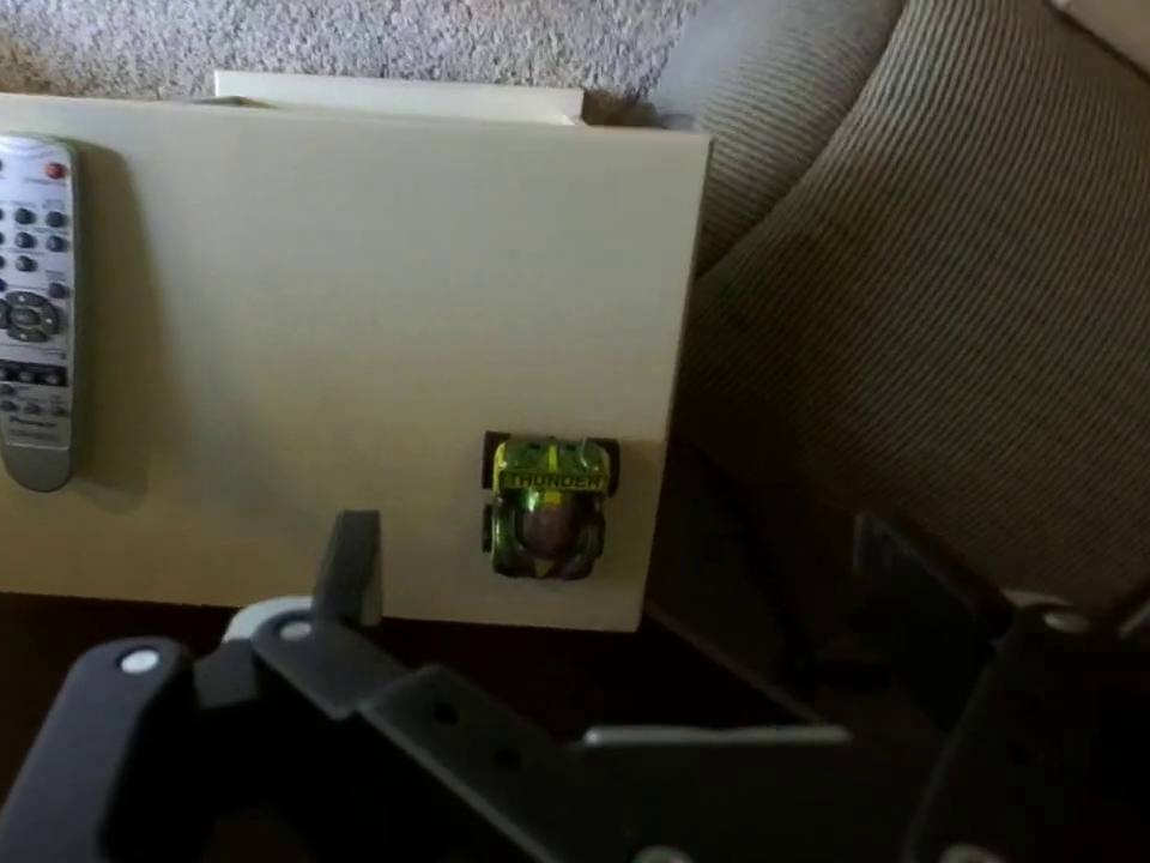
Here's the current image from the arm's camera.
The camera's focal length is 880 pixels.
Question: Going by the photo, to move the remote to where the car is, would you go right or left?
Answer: Right

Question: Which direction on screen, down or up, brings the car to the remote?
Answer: Up

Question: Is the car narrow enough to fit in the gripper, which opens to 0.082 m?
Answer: Yes

